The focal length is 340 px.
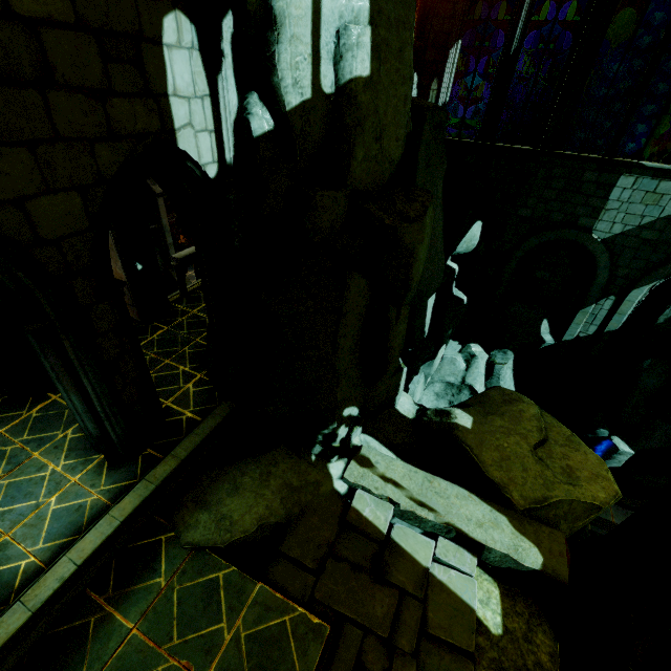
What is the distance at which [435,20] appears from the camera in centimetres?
1232

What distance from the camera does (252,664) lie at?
4145 millimetres

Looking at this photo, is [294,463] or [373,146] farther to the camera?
[294,463]

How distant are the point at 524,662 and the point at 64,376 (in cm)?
736

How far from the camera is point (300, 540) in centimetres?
539

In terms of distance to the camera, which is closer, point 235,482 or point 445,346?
point 235,482

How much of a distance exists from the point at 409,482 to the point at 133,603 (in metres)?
4.47

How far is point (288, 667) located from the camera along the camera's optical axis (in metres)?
4.14

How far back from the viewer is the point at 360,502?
588 centimetres

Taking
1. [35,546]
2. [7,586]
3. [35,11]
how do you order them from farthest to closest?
1. [35,546]
2. [7,586]
3. [35,11]

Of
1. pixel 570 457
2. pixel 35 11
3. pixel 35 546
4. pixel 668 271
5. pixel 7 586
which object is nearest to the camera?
pixel 35 11

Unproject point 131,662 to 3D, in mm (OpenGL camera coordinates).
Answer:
(-2483, -3977, -4086)

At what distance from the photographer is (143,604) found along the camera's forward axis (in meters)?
4.52

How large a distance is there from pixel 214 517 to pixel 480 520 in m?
4.41

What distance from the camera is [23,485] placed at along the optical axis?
17.7 feet

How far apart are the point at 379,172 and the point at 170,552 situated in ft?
23.4

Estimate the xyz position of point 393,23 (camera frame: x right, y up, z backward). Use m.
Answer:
(0.91, 4.86, -5.23)

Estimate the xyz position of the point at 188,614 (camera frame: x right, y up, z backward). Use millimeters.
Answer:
(-1972, -3741, -4492)

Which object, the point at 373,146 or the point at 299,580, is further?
the point at 373,146

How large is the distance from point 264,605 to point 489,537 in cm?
360

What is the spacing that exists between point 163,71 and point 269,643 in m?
7.43

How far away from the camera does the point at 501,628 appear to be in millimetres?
4816

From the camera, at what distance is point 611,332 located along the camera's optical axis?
15.0 meters
